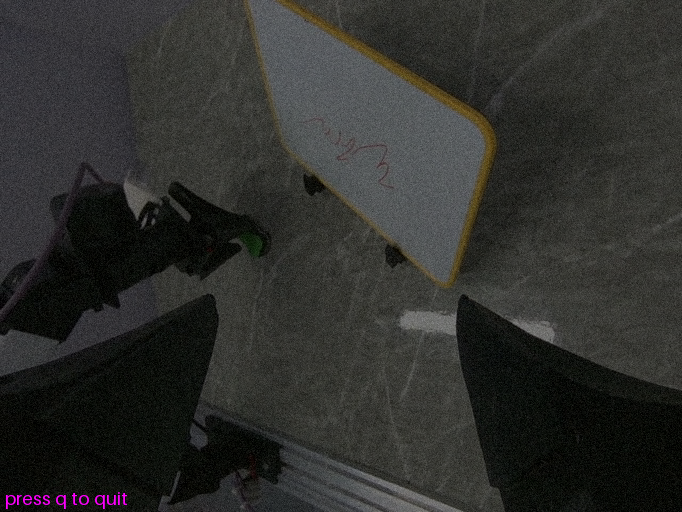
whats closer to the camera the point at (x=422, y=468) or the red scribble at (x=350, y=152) red scribble at (x=350, y=152)
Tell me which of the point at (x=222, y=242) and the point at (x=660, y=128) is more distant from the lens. point at (x=222, y=242)
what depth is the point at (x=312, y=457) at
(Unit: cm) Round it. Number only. 63
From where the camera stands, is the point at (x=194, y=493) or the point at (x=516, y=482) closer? point at (x=516, y=482)
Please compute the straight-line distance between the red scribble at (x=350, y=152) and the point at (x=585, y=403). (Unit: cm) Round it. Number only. 37
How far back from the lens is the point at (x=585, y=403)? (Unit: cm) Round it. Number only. 7
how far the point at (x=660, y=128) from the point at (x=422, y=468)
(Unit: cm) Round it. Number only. 43
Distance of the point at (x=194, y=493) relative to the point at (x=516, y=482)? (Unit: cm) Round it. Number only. 68
